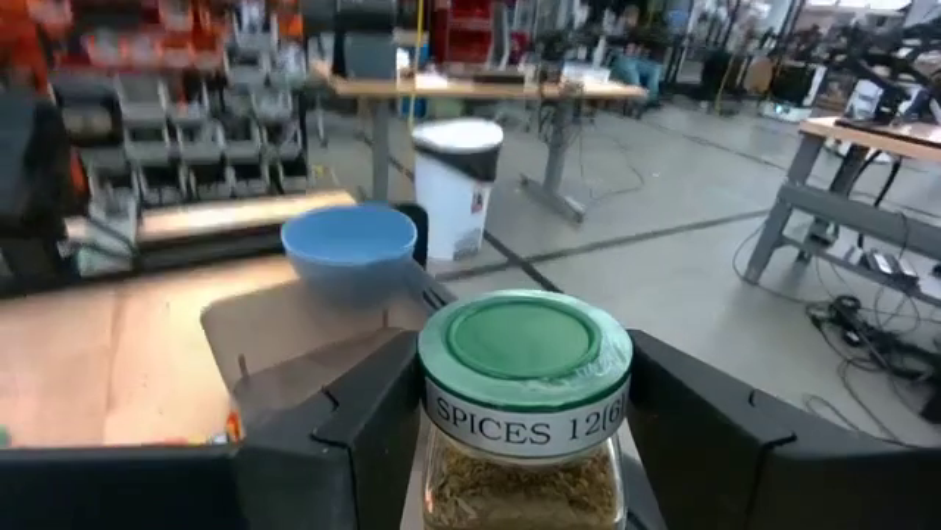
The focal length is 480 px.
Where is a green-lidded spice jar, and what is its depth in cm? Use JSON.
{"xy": [524, 352], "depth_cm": 9.3}
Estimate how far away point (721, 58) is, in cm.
564.9
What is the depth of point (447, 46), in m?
4.613
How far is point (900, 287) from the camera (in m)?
1.989
